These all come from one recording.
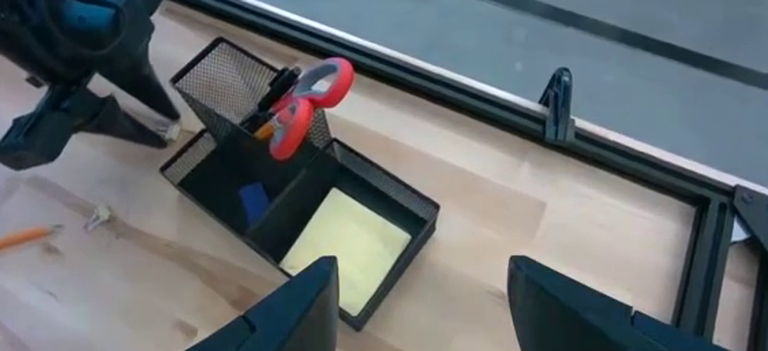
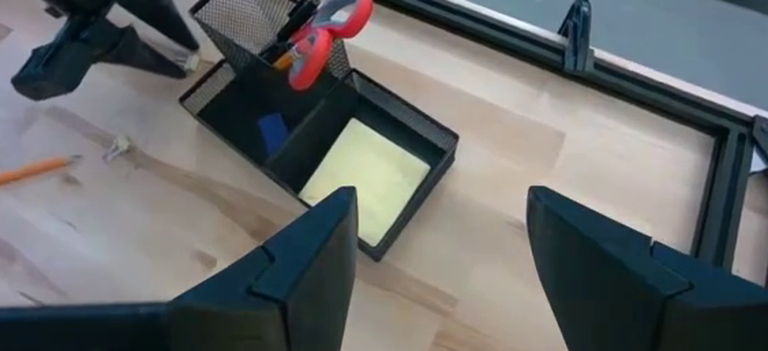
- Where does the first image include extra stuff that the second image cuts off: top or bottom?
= top
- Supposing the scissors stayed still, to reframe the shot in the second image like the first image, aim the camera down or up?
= up
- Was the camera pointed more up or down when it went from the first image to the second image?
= down
